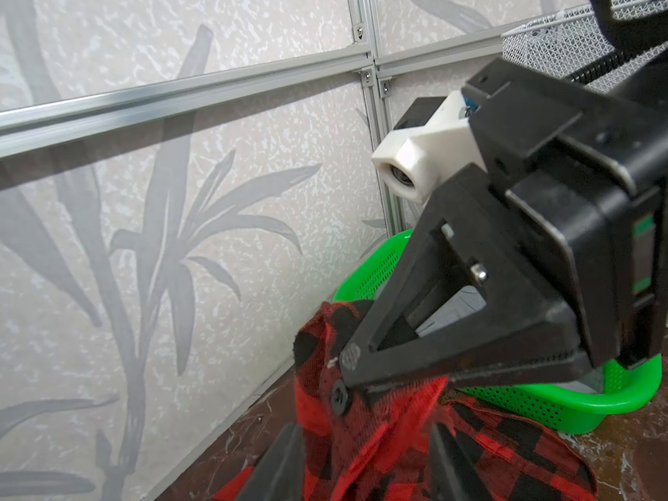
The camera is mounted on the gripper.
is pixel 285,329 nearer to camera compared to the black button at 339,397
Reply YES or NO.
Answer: NO
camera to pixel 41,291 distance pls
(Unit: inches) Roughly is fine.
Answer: Relative to the camera, pixel 41,291 sits at a depth of 14 inches.
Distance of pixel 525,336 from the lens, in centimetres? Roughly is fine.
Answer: Measured from the camera, pixel 525,336 is 8 centimetres away.
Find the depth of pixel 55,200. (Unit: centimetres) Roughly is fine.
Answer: Pixel 55,200 lies at roughly 34 centimetres from the camera.
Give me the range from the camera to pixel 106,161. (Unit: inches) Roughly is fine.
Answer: In this image, the depth of pixel 106,161 is roughly 14 inches.
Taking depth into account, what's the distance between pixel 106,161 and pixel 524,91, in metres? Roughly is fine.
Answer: Going straight from pixel 106,161 to pixel 524,91 covers 0.40 metres.
